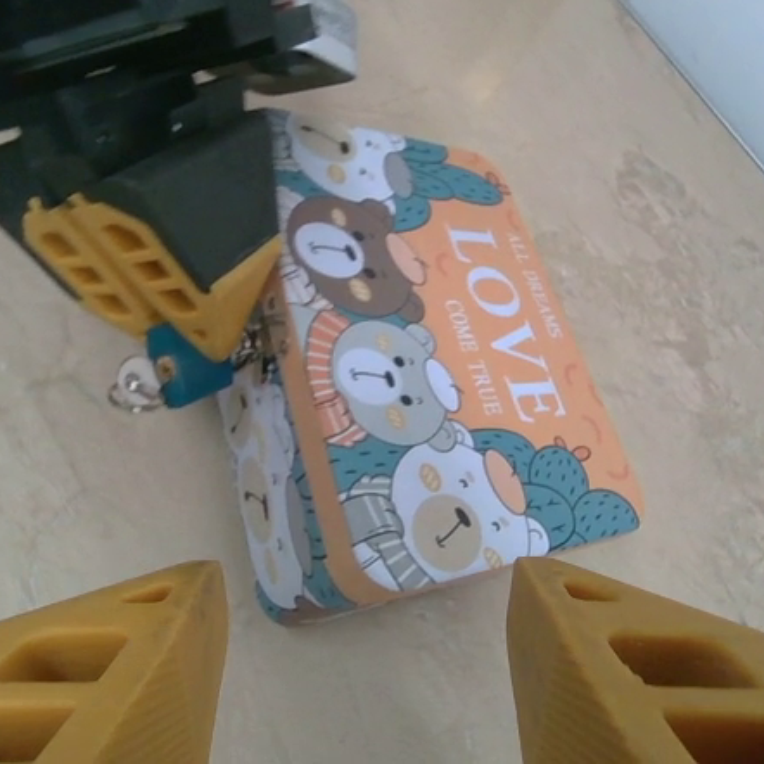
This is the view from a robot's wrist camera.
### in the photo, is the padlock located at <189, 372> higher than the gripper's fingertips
Yes.

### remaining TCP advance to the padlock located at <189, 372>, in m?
Approx. 0.103 meters.

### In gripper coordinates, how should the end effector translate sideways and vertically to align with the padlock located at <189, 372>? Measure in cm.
Go 5.3 centimeters to the left and 2.3 centimeters down.

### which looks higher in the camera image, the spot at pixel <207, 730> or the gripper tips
The gripper tips are higher in the camera image.

